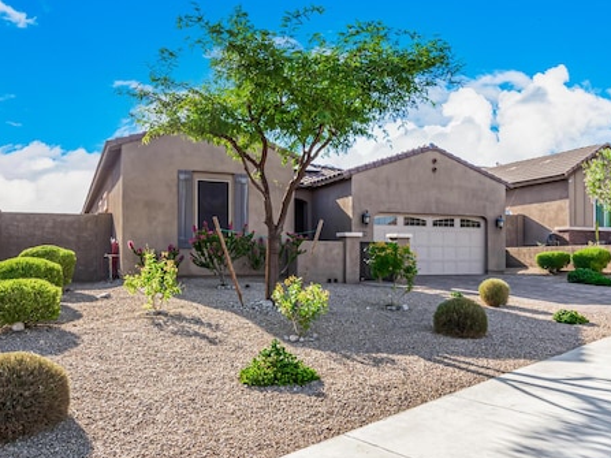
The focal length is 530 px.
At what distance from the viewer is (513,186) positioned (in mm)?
27161

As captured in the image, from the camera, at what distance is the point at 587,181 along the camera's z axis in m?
19.7

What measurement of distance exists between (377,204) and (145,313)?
11.1m

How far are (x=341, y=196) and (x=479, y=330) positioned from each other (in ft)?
34.9

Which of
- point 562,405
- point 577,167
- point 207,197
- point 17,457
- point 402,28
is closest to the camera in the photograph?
point 17,457

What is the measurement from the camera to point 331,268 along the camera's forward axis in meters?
14.9

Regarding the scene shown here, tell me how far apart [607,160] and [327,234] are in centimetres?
1062

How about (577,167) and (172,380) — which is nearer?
(172,380)

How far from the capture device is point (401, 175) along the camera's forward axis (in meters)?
18.9

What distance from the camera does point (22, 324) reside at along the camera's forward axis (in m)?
7.40

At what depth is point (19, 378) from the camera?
433 centimetres

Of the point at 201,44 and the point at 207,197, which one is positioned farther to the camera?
the point at 207,197

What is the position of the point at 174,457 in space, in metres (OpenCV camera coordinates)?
(-0.98, 1.70, 3.99)

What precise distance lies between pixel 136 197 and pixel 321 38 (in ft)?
24.2

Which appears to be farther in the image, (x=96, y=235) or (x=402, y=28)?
(x=96, y=235)

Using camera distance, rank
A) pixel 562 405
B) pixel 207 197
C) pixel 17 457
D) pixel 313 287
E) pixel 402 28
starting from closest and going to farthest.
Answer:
pixel 17 457, pixel 562 405, pixel 313 287, pixel 402 28, pixel 207 197

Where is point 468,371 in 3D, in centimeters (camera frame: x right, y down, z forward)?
(201, 176, 663)

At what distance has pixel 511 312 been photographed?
1116 cm

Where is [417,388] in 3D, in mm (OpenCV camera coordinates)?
(1219, 1738, 5829)

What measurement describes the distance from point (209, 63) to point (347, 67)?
8.40 ft

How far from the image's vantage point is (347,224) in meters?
18.1

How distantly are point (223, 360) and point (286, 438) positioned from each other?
7.84 ft

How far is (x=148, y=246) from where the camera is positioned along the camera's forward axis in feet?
46.7
